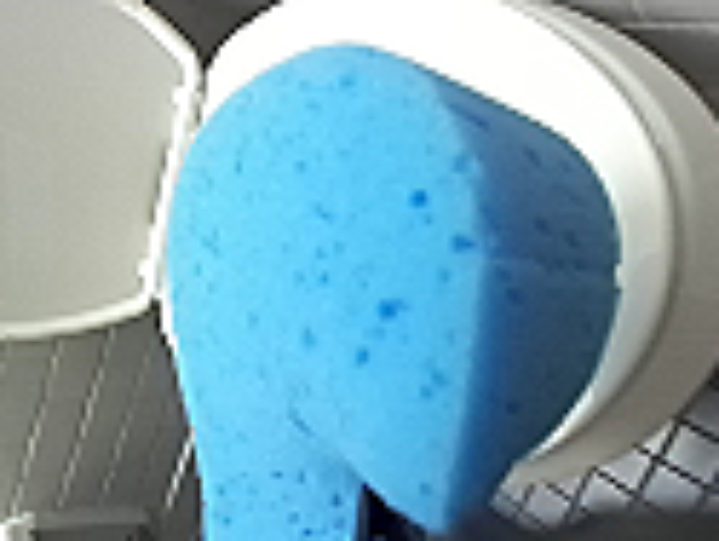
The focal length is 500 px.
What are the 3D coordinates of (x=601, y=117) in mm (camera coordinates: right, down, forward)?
(117, -74, 255)

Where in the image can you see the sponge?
(382, 290)

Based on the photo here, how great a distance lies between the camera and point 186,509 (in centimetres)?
109.8

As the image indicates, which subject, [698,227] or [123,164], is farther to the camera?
[123,164]

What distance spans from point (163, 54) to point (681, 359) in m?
0.511

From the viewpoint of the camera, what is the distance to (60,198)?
19.29 inches

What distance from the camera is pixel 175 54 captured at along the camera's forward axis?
502 mm

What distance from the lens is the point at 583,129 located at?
25.9cm

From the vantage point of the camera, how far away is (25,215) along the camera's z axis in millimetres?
477

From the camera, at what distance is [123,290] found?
52.6 centimetres

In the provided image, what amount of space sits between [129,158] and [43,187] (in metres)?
0.089

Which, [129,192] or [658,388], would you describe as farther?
[129,192]

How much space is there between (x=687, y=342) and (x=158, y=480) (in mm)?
1038

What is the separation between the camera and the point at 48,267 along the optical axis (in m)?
0.491

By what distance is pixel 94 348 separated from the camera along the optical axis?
806mm

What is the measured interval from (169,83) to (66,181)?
14.7cm

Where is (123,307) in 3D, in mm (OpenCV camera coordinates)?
(-255, 41, 524)
